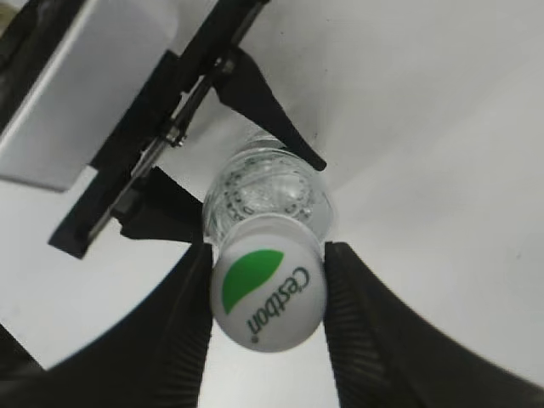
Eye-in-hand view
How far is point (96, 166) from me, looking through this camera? Roughly 18.1 centimeters.
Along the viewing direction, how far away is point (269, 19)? Roughly 26.2 centimeters.
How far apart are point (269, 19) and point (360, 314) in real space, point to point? Roughly 22.3 centimeters.
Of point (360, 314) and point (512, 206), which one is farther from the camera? Point (512, 206).
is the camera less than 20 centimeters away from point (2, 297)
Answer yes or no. No.
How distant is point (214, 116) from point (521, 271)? Roughly 24.0 centimeters.
